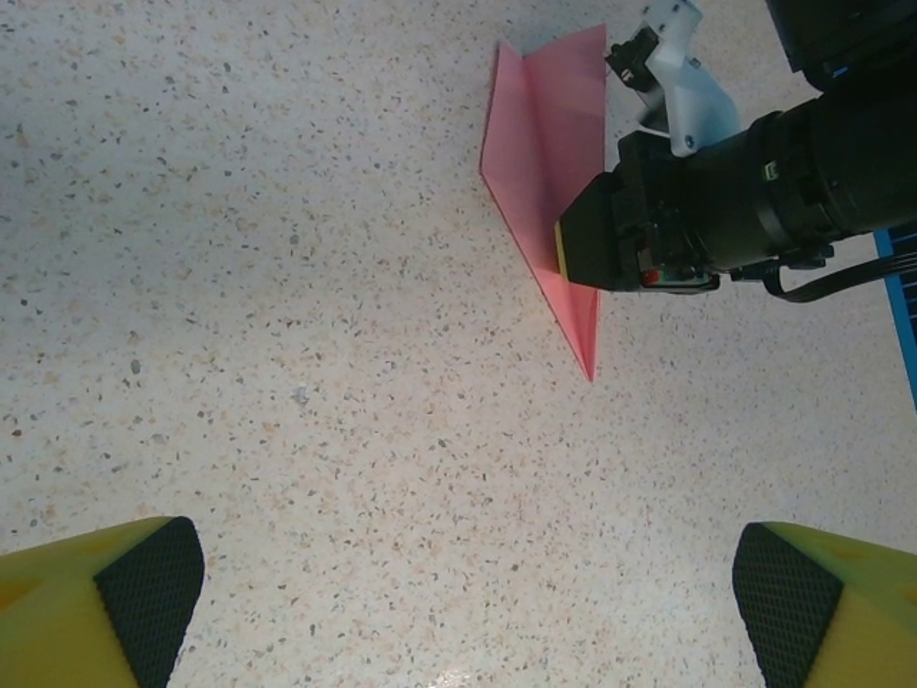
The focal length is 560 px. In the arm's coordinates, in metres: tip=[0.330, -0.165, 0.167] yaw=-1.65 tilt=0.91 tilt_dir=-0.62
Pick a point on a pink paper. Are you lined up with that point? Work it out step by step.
Pink paper: at (542, 156)
Going straight down, the gripper lands at: (247, 516)
Gap right in the picture: about 0.153 m
Gap up in the picture: about 0.214 m
Picture right, in the arm's axes = (cos(yaw), sin(yaw)) = (cos(-1.65), sin(-1.65)) = (-0.079, -0.997)
Picture up, in the arm's axes = (-sin(yaw), cos(yaw)) = (0.997, -0.079)
Move = gap right * picture right + gap up * picture up = 0.153 * (-0.079, -0.997) + 0.214 * (0.997, -0.079) = (0.201, -0.169) m
Target = tip + move = (0.330, -0.165) + (0.201, -0.169) = (0.531, -0.334) m
Distance to move = sqrt(0.201^2 + (-0.169)^2) = 0.263 m
Lined up (within 0.02 m)? 0.263 >= 0.02, so no
